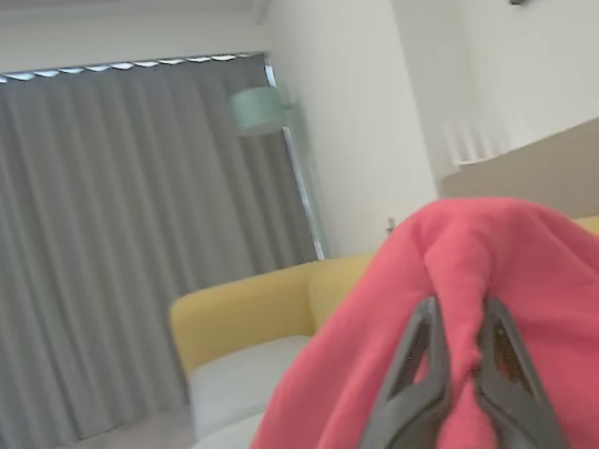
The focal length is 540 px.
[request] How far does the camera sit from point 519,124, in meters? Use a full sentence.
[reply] Point 519,124 sits 1.743 meters from the camera.
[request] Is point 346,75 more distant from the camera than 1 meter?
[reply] yes
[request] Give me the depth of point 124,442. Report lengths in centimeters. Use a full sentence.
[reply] The distance between the lens and point 124,442 is 297.8 centimeters.
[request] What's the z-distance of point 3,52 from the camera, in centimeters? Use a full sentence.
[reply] The estimated depth of point 3,52 from the camera is 345.9 centimeters.
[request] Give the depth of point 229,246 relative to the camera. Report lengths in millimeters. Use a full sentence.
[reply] In camera coordinates, point 229,246 has a depth of 3631 millimeters.
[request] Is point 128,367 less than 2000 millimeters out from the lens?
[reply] no
